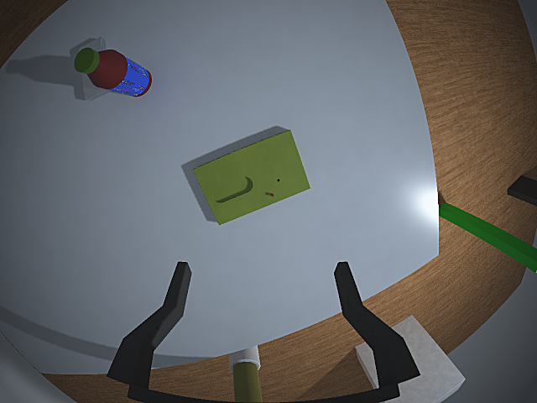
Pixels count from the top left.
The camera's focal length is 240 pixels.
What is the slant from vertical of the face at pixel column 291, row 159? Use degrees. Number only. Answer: 90
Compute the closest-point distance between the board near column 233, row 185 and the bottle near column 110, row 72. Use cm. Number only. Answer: 16.5
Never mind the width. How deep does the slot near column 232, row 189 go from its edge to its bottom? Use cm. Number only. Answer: 0.5
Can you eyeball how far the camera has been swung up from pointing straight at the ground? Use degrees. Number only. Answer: 19
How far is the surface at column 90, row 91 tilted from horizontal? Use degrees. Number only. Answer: 0
